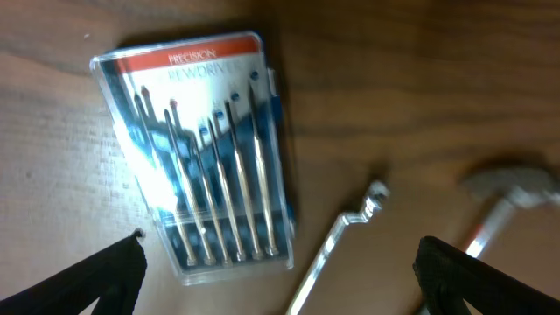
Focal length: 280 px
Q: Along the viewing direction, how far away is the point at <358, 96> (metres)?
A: Approximately 0.147 metres.
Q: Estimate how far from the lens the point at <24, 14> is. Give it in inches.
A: Approximately 4.7 inches.
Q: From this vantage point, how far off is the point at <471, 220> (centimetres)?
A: Approximately 19.2 centimetres.
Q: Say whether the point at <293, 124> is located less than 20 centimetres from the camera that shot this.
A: Yes.
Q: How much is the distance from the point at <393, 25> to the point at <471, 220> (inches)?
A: Approximately 5.6 inches.
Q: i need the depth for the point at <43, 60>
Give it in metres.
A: Approximately 0.126 metres.
